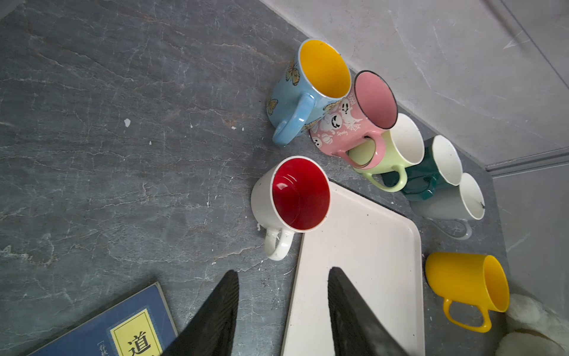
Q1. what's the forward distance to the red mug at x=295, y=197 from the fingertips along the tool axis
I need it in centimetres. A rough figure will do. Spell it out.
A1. nineteen centimetres

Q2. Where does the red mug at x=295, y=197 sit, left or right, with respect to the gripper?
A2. right

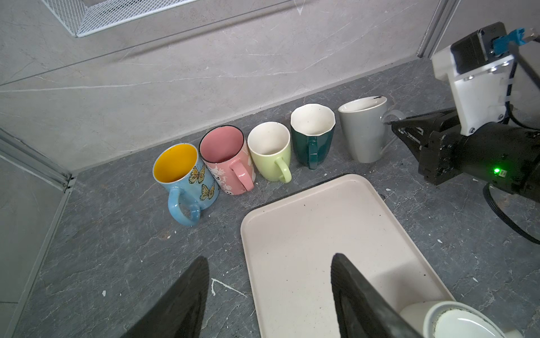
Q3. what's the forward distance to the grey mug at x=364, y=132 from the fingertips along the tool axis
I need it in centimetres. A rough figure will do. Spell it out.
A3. twenty-six centimetres

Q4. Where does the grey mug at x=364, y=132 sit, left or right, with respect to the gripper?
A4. right

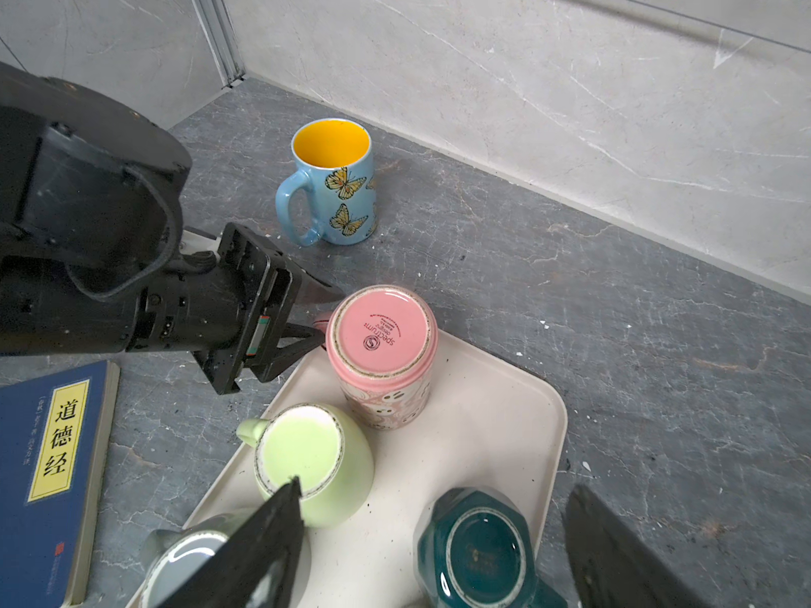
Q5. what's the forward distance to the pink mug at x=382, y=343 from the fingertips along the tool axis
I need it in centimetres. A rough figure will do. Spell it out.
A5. fifteen centimetres

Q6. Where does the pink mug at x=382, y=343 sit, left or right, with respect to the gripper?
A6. left

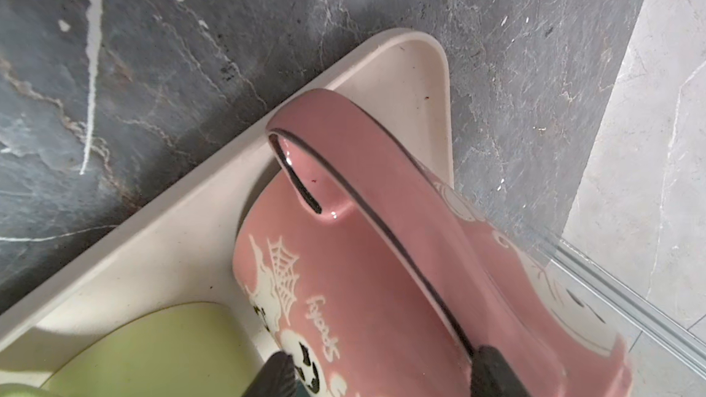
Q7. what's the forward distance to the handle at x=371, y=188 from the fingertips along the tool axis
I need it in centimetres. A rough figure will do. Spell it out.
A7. three centimetres

